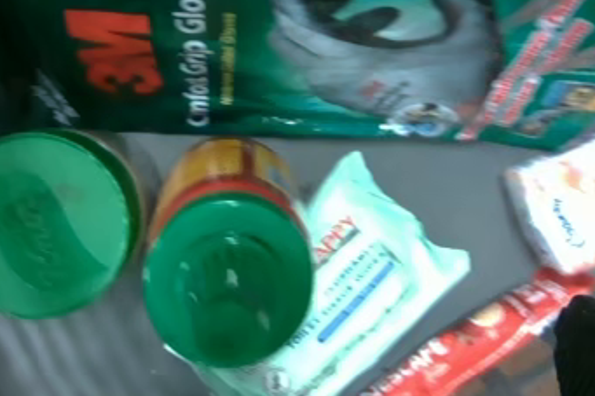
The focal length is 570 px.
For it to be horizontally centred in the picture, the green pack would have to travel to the right.
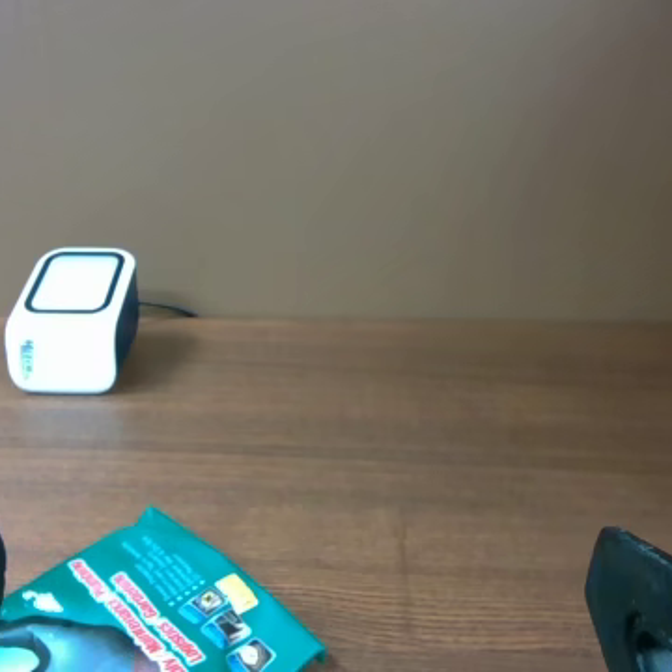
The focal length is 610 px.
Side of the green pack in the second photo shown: left.
